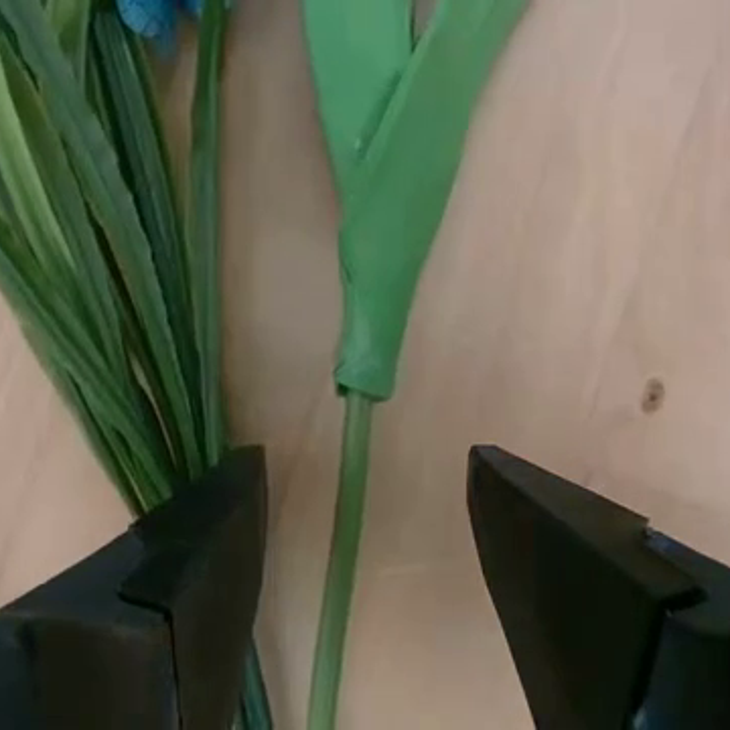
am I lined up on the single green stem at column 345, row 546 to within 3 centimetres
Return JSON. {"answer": true}
